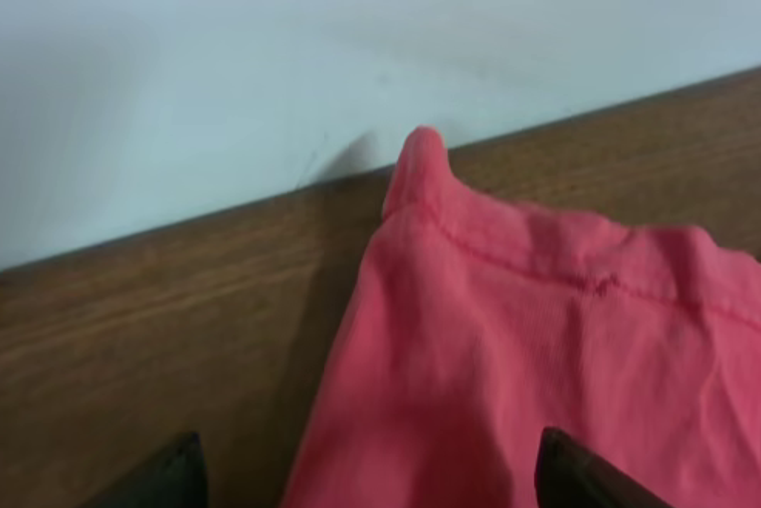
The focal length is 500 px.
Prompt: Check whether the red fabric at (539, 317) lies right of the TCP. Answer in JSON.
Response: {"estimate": true}

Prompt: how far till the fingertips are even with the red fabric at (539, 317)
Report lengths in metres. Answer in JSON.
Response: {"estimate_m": 0.039}

